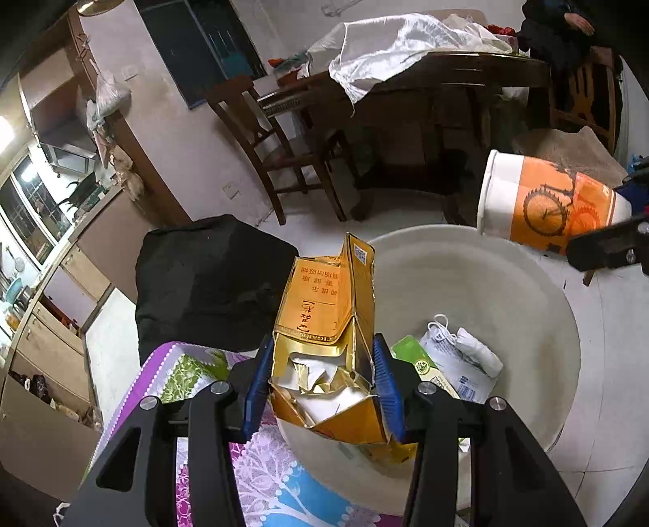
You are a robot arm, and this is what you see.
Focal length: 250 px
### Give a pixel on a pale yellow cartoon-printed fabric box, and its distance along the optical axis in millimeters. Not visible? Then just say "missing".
missing

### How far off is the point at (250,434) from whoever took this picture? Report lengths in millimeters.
64mm

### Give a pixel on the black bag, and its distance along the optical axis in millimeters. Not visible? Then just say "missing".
(207,280), 882mm

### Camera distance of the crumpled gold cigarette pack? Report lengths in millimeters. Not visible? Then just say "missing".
118mm

